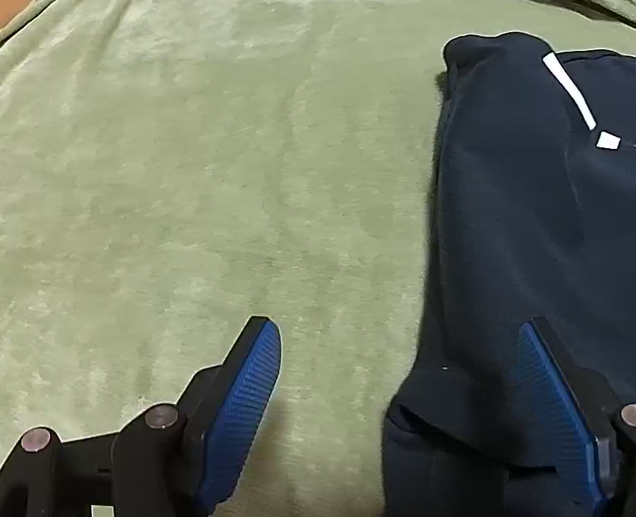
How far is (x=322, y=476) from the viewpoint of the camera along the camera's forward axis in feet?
0.550

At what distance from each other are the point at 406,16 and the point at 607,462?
0.383 meters

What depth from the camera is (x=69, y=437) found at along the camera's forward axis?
7.09 inches

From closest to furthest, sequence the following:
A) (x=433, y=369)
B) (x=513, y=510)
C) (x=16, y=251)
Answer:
(x=513, y=510) → (x=433, y=369) → (x=16, y=251)

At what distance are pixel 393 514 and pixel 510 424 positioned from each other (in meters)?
0.054

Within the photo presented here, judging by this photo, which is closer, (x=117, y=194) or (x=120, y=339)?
(x=120, y=339)

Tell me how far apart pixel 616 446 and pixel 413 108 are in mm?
253

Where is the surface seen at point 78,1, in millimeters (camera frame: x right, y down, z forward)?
(-301, -286, 432)

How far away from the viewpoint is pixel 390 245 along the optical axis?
0.737 feet

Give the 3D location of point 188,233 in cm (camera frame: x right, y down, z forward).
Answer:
(-6.9, -1.2, 23.9)

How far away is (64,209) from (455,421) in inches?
9.73

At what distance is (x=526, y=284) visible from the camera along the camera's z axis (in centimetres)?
18.2

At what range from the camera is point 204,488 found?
0.240 feet

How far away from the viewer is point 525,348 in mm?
106

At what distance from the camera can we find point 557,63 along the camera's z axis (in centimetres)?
22.5

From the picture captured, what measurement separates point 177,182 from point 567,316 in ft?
0.713

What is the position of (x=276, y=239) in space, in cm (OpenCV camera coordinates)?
(-2.1, -1.0, 23.2)

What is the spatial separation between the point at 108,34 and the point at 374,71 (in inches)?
10.70

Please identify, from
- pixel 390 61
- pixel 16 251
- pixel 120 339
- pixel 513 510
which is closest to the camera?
pixel 513 510

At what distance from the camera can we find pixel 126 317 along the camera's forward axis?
214 mm

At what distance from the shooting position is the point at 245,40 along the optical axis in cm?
34.7

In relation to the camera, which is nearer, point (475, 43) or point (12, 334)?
point (12, 334)
